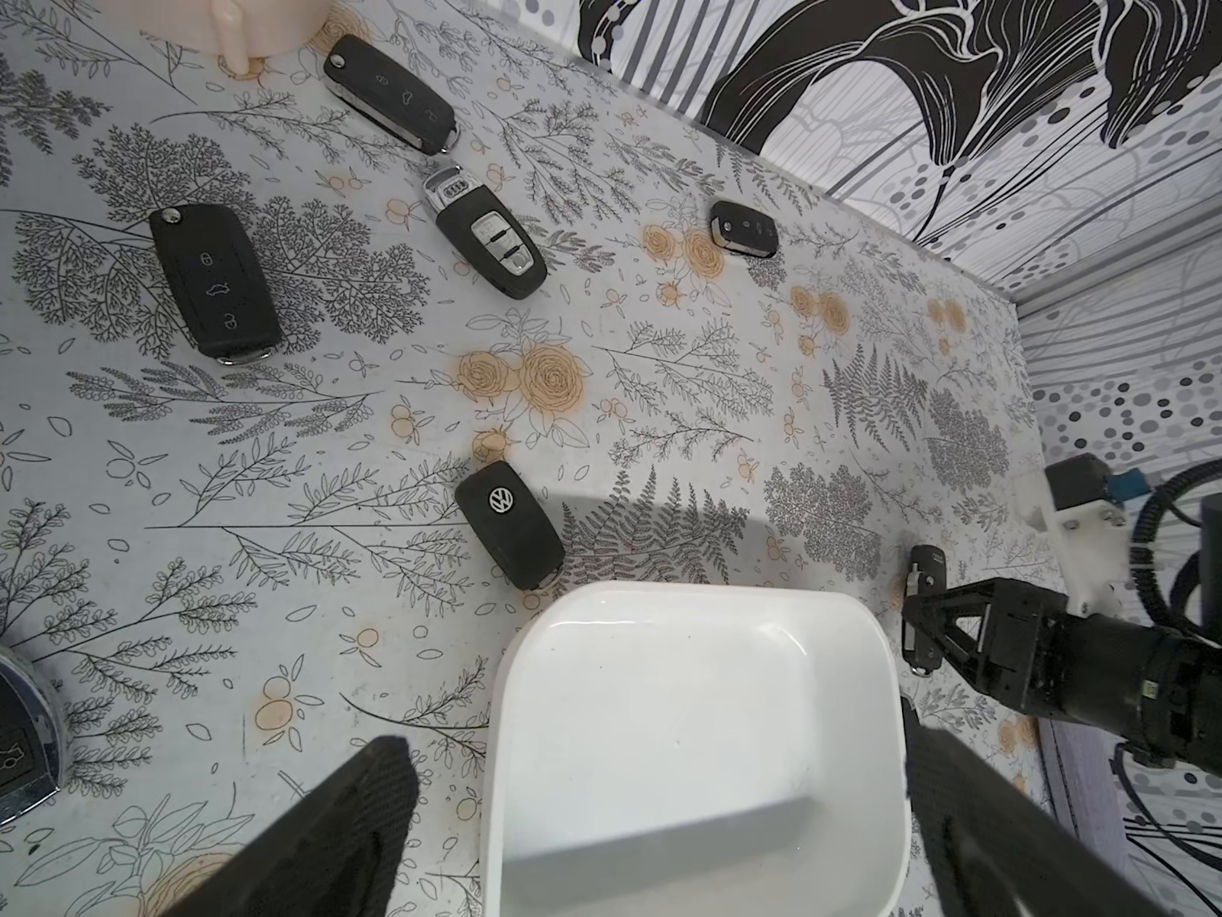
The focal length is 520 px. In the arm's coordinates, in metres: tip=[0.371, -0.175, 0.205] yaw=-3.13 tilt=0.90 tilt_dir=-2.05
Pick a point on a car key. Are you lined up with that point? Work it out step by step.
Car key: pixel (202, 246)
Going straight down, the gripper lands at: (448, 675)
Offset right in the image ~ -0.125 m
Offset up in the image ~ 0.172 m
Image right, in the arm's axes = (cos(yaw), sin(yaw)) = (cos(-3.13), sin(-3.13)) = (-1.000, -0.012)
Image up, in the arm's axes = (-sin(yaw), cos(yaw)) = (0.012, -1.000)
Move = offset right * image right + offset up * image up = -0.125 * (-1.000, -0.012) + 0.172 * (0.012, -1.000) = (0.127, -0.170) m
New position = tip + move = (0.371, -0.175) + (0.127, -0.170) = (0.498, -0.345) m
Length of the move = sqrt(0.127**2 + (-0.170)**2) = 0.212 m
Lined up (within 0.02 m)? 0.212 >= 0.02, so no
